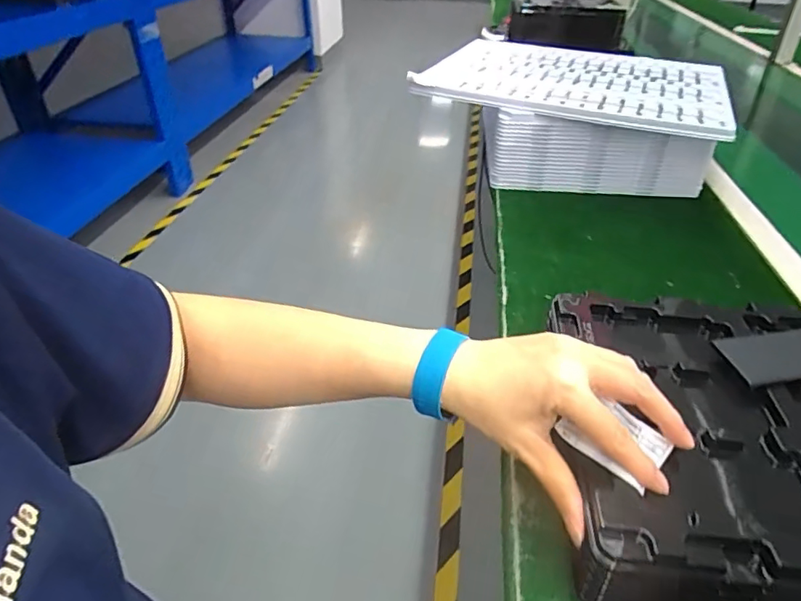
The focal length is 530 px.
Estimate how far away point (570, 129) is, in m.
0.74
